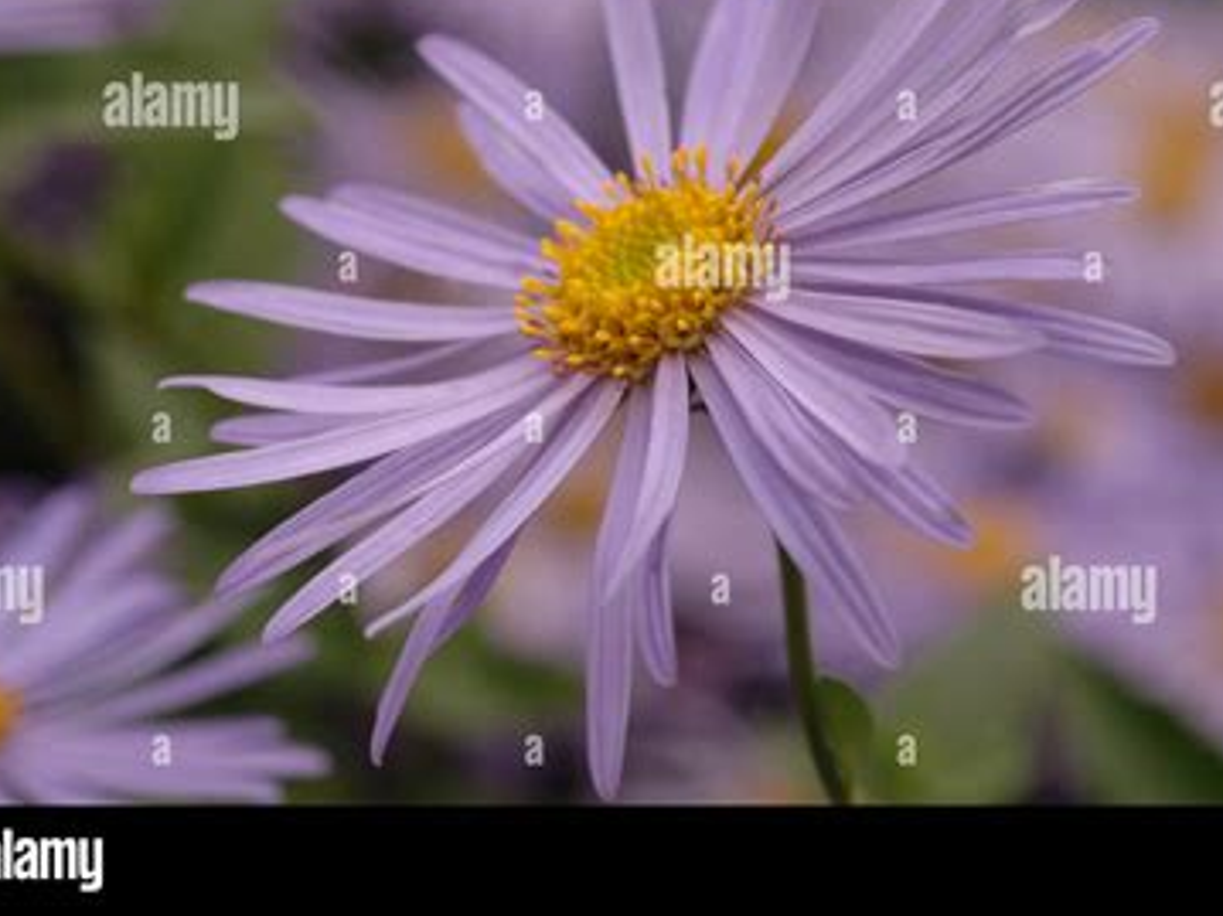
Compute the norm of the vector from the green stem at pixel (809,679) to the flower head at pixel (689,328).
1.8 centimetres
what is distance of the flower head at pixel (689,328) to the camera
16.1 centimetres
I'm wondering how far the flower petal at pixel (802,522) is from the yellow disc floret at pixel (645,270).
2.1 centimetres
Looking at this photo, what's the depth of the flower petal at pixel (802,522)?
14.7 centimetres
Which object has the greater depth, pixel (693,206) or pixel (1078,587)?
pixel (1078,587)
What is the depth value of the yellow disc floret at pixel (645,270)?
16.4 centimetres
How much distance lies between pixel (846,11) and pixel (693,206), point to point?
7.8 centimetres
